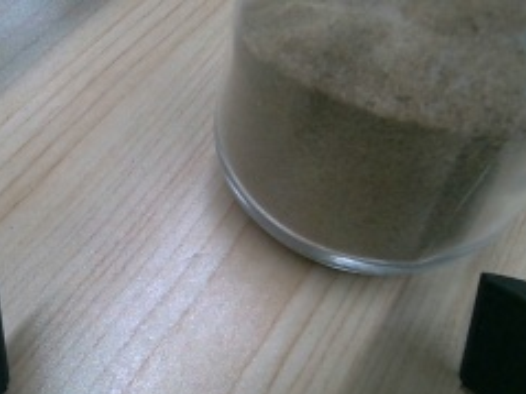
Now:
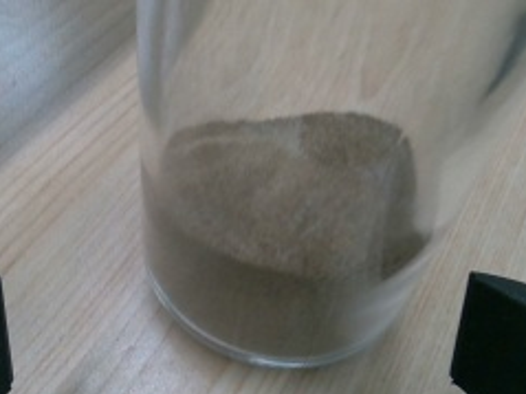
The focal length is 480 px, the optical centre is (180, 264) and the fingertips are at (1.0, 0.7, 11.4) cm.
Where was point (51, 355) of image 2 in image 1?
[106, 260]
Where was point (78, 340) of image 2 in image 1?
[136, 245]
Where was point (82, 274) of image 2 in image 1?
[137, 175]
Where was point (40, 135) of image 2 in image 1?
[78, 32]
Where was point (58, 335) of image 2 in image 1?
[113, 239]
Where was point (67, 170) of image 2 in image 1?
[114, 65]
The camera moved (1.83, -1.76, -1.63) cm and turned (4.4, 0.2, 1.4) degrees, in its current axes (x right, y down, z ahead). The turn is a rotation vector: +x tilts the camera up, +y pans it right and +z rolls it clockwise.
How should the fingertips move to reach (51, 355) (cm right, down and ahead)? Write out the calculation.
In image 1: (106, 260)
Lens distortion: small
Corrected for the turn = (106, 260) rotated by (-4.4, -0.2, -1.4) degrees = (104, 299)
Disparity in y = 299 − 355 = -56 px
Pixels from centre = 299 − 264 = 35 px
Depth = (focal length × move down − pixels from centre × move ahead) ÷ disparity = (480 × (-1.76) − 35 × (-1.63)) ÷ (-56) = (-844.8 − (-57.05)) ÷ (-56) = -787.75 ÷ (-56) = 14.1 cm
Right of the camera = (x − centre x) × depth ÷ focal length = (51 − 180) × 14.1 ÷ 480 = -3.8 cm
Down from the camera = (y − centre y) × depth ÷ focal length = (355 − 264) × 14.1 ÷ 480 = 2.7 cm
From the fingertips = (right, down, depth) − fingertips = (-3.8, 2.7, 14.1) − (1.0, 0.7, 11.4) = (-4.8, 2.0, 2.7) cm
Is that point where the fingertips would close? no
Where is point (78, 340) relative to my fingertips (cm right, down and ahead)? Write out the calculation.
In image 1: (136, 245)
Lens distortion: small
Corrected for the turn = (136, 245) rotated by (-4.4, -0.2, -1.4) degrees = (134, 283)
Disparity in y = 283 − 340 = -57 px
Pixels from centre = 283 − 264 = 19 px
Depth = (focal length × move down − pixels from centre × move ahead) ÷ disparity = (480 × (-1.76) − 19 × (-1.63)) ÷ (-57) = (-844.8 − (-30.97)) ÷ (-57) = -813.83 ÷ (-57) = 14.3 cm
Right of the camera = (x − centre x) × depth ÷ focal length = (78 − 180) × 14.3 ÷ 480 = -3.0 cm
Down from the camera = (y − centre y) × depth ÷ focal length = (340 − 264) × 14.3 ÷ 480 = 2.3 cm
From the fingertips = (right, down, depth) − fingertips = (-3.0, 2.3, 14.3) − (1.0, 0.7, 11.4) = (-4.0, 1.6, 2.9) cm
Is that point where the fingertips would close? no
